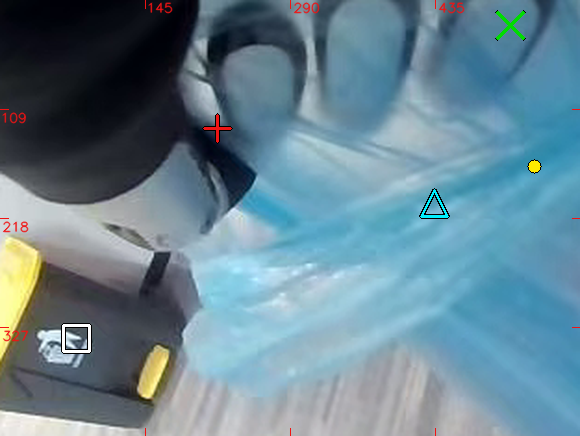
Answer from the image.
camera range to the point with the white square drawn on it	46.8 in.
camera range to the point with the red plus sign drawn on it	3.5 in.
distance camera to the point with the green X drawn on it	3.3 in.
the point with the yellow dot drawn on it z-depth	4.7 in.
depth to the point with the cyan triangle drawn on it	4.2 in.
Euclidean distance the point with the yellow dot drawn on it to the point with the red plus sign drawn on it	2.7 in.
